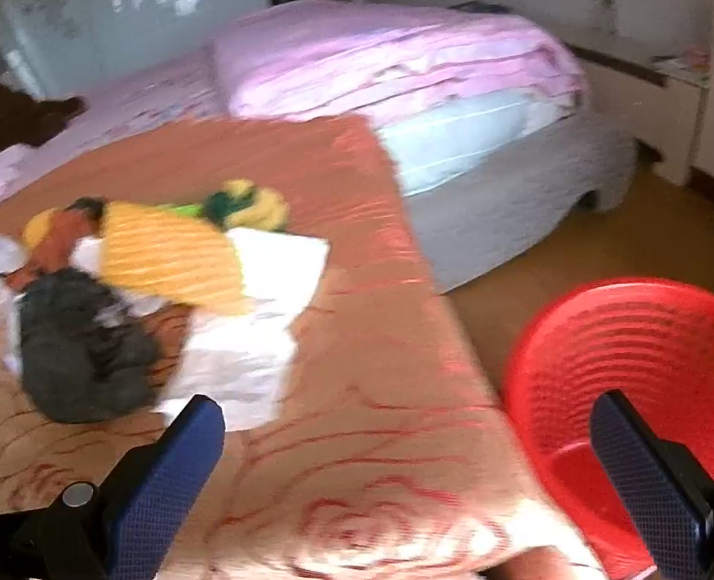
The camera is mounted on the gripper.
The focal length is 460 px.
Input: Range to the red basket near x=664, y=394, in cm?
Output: 30.9
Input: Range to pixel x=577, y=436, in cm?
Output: 37.1
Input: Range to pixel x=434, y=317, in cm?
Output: 23.1
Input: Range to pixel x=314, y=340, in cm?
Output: 23.1
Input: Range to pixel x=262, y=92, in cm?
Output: 80.7
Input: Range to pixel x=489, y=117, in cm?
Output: 96.9
